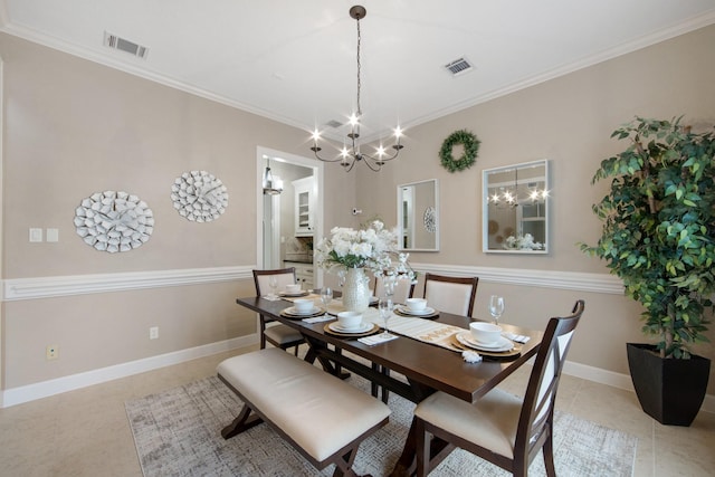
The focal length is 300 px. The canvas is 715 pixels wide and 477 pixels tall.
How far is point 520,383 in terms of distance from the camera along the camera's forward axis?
269cm

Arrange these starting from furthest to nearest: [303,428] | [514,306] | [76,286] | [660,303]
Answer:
[514,306] → [76,286] → [660,303] → [303,428]

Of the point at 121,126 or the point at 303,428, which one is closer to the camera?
the point at 303,428

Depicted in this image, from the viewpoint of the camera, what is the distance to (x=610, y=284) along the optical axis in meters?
2.61

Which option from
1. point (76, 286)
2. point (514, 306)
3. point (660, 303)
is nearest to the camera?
point (660, 303)

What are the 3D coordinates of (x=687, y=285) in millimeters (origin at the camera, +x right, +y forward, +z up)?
(2090, 1899, -297)

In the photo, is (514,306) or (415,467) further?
(514,306)

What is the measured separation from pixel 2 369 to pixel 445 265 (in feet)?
13.6

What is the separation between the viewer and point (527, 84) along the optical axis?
308 centimetres

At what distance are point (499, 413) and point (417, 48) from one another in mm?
2709

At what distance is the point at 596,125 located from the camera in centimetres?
270

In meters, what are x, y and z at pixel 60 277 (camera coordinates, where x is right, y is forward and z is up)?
(-2.48, 2.51, -0.33)

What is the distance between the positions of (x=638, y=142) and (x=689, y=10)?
104 centimetres

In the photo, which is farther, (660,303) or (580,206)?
(580,206)

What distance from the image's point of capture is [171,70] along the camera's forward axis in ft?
9.64

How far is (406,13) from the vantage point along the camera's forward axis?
219 centimetres

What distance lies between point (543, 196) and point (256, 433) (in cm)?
320

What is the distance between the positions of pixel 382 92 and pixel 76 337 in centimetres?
374

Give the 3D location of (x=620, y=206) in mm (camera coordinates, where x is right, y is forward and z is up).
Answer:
(2015, 2299, 248)

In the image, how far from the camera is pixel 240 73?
2.97 metres

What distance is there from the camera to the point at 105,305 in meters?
2.74

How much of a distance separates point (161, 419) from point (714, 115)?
15.0ft

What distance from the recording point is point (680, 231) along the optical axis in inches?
72.6
